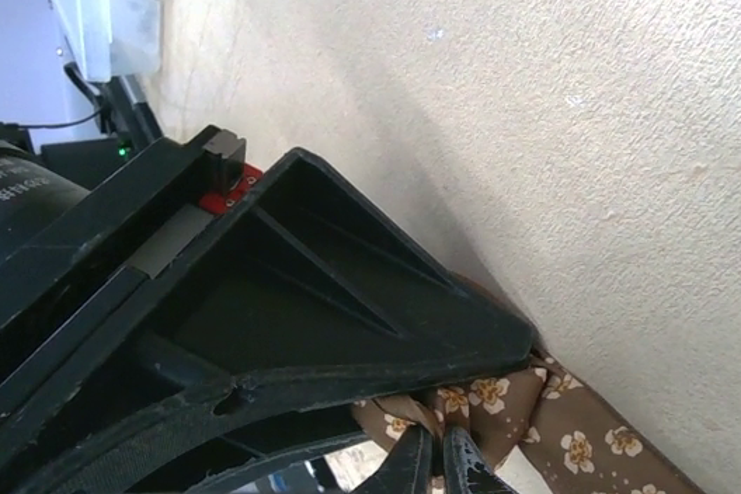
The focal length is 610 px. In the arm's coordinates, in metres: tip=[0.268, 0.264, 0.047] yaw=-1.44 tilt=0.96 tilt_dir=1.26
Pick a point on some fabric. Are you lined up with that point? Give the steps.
Fabric: at (531, 409)
Spot straight below the gripper: (514, 395)
Error right in the image ≈ 0.002 m
Error up in the image ≈ -0.004 m
Image right, in the arm's axes = (cos(yaw), sin(yaw)) = (cos(-1.44), sin(-1.44)) = (0.130, -0.991)
Image up, in the arm's axes = (-sin(yaw), cos(yaw)) = (0.991, 0.130)
Move = error right × image right + error up × image up = 0.002 × (0.130, -0.991) + (-0.004) × (0.991, 0.130) = (-0.004, -0.003) m
New position = tip + move = (0.268, 0.264) + (-0.004, -0.003) = (0.264, 0.261) m
Length of the move = √((-0.004)² + (-0.003)²) = 0.005 m
Lined up (within 0.02 m)? 0.005 < 0.02, so yes
